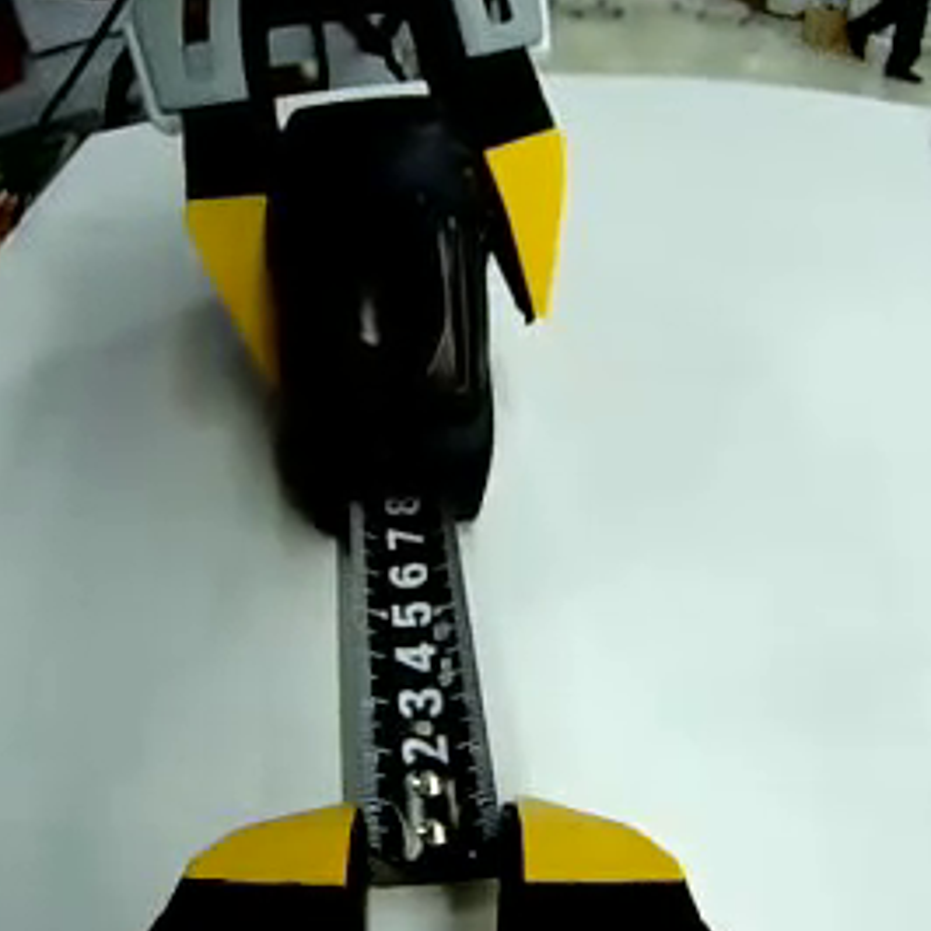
<question>Estimate the black tape measure's real width, not how big it looks in the image. (Unit: cm)</question>
<answer>2.4 centimetres</answer>
